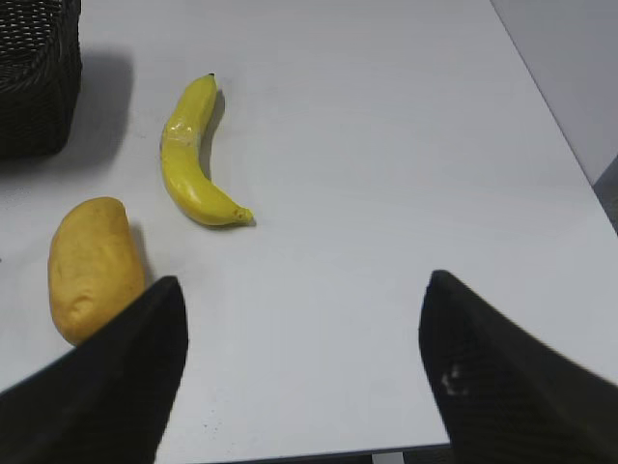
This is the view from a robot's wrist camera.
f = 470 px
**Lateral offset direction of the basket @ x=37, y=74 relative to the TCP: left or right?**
left

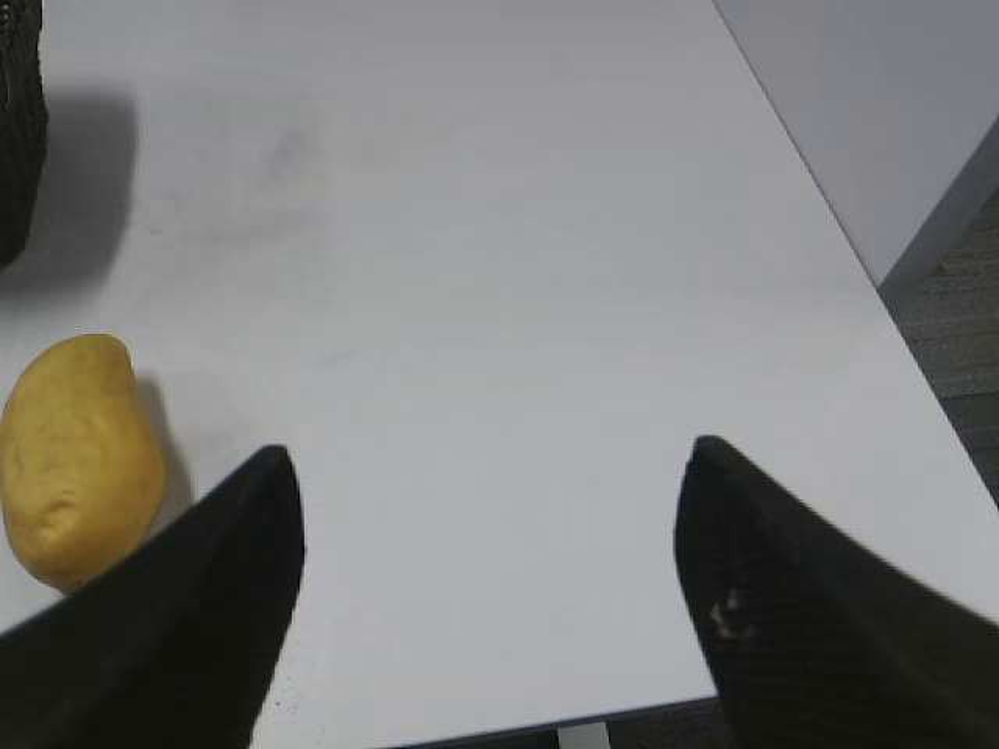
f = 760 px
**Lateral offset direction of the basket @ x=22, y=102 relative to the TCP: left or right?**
left

